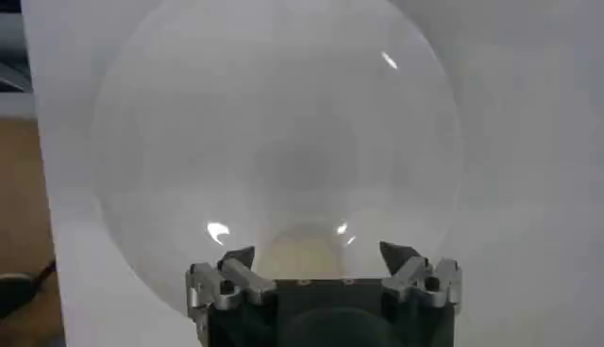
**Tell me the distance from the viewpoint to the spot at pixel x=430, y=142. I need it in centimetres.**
28.4 centimetres

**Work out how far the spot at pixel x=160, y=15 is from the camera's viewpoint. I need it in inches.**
9.4 inches

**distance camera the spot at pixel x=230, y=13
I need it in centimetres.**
24.5 centimetres

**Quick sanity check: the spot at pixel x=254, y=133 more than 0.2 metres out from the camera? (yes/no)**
Yes

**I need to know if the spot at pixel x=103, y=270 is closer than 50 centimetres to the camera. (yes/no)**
Yes

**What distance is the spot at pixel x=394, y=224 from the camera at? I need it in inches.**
11.5 inches

